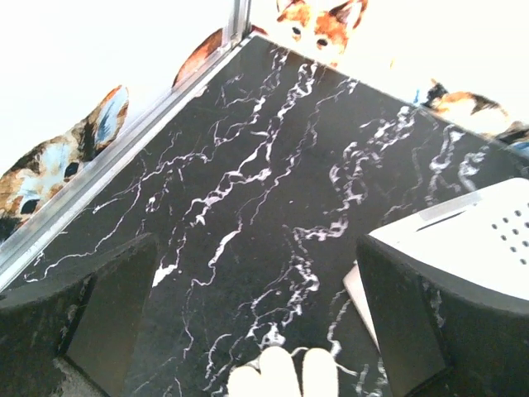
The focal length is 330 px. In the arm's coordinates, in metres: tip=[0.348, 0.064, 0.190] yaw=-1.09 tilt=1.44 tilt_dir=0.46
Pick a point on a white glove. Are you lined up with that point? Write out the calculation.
White glove: at (276, 380)
Spot straight below the gripper: (226, 324)
Gap right in the image ≈ 0.045 m
Gap up in the image ≈ -0.046 m
Image right, in the arm's axes = (cos(yaw), sin(yaw)) = (cos(-1.09), sin(-1.09)) = (0.462, -0.887)
Image up, in the arm's axes = (-sin(yaw), cos(yaw)) = (0.887, 0.462)
Move = gap right · image right + gap up · image up = 0.045 · (0.462, -0.887) + (-0.046) · (0.887, 0.462) = (-0.020, -0.061) m
New position = tip + move = (0.348, 0.064) + (-0.020, -0.061) = (0.328, 0.003) m
Length of the move = √((-0.020)² + (-0.061)²) = 0.064 m
Lined up (within 0.02 m)? 0.064 ≥ 0.02, so no
